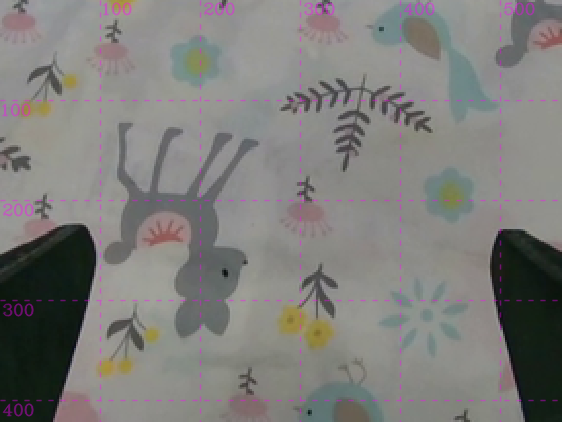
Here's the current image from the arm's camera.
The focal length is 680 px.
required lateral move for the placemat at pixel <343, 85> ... right
